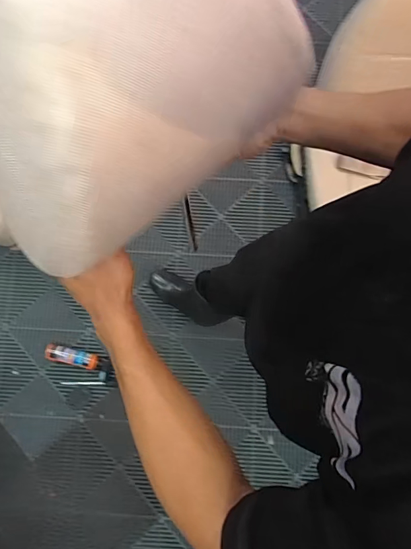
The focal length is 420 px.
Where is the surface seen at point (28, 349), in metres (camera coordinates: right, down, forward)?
(-0.570, 0.241, 1.351)

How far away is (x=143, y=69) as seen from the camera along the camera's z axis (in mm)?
238

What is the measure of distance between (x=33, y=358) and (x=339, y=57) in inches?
49.11

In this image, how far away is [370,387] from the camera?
0.253m

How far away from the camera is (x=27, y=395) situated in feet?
4.354

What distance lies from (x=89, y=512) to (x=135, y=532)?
15.1 centimetres

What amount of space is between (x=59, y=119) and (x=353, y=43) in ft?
3.463

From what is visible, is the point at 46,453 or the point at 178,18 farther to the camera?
the point at 46,453

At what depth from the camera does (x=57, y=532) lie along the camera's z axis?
1.241 m

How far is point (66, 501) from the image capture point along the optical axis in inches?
49.68

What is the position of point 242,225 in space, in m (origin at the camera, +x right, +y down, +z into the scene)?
(0.124, -0.164, 1.417)

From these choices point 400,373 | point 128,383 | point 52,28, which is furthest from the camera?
point 128,383

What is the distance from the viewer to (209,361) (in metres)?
1.352

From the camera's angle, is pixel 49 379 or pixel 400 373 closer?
pixel 400 373

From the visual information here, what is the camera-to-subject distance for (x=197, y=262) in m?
1.375

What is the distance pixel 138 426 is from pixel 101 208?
22.4 cm

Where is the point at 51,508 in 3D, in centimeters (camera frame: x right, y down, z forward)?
(-46.0, 70.2, 125.9)

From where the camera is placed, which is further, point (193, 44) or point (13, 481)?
point (13, 481)

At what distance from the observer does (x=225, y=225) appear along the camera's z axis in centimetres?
140.6

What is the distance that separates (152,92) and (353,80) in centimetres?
105.7

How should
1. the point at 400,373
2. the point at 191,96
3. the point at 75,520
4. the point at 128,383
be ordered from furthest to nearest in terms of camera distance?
the point at 75,520, the point at 128,383, the point at 191,96, the point at 400,373

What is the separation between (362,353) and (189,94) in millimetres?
196

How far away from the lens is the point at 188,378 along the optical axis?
4.393 ft
